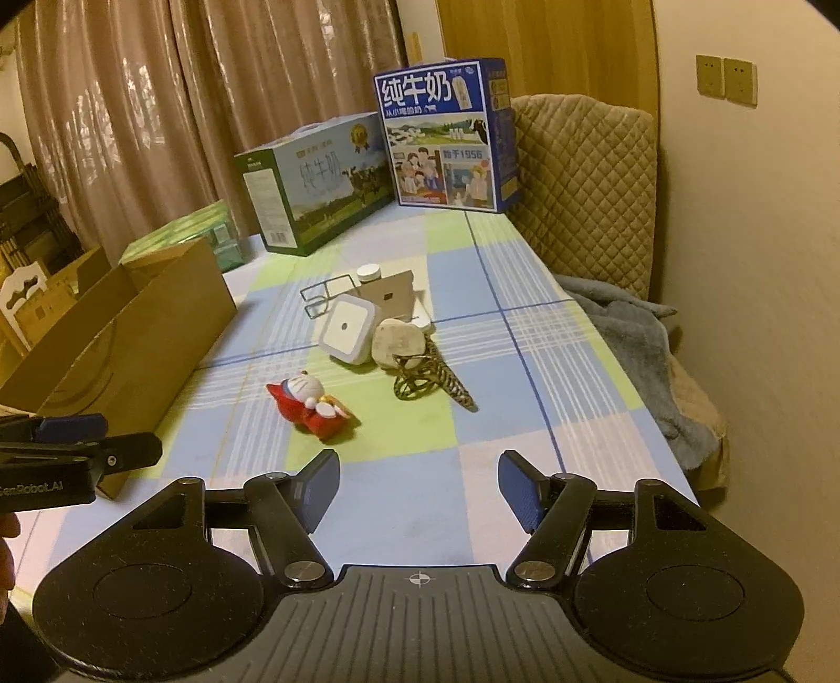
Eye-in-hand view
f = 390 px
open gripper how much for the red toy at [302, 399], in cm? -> approx. 4.3cm
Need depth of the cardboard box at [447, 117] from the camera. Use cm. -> approx. 57.0cm
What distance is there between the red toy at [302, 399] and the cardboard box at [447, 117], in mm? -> approx. 530mm
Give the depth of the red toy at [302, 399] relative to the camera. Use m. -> approx. 0.323m
